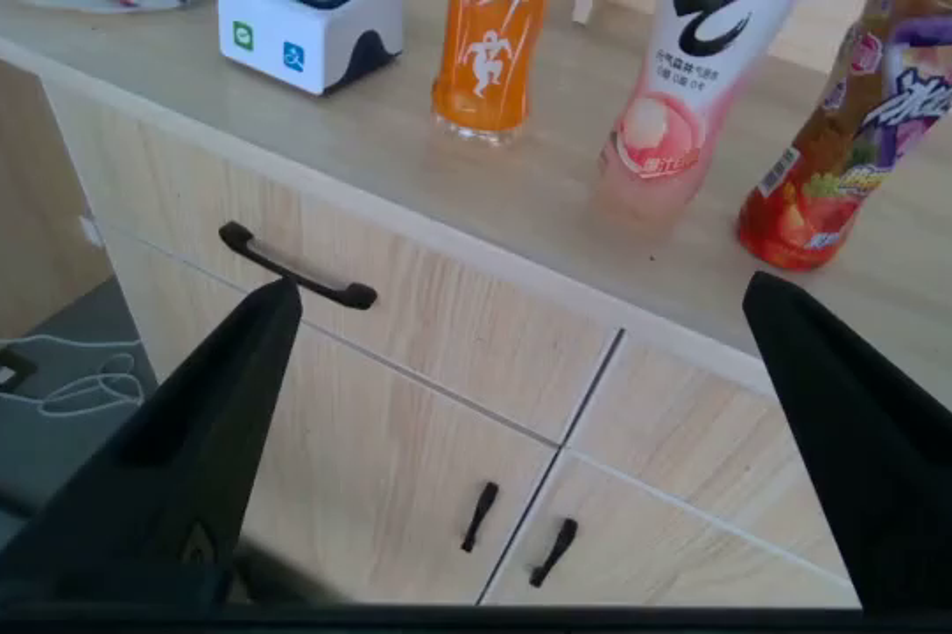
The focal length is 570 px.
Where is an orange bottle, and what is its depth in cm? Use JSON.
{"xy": [487, 62], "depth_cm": 35.6}
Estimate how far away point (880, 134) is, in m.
0.29
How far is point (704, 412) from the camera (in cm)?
35.9
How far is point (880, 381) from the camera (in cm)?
9.1
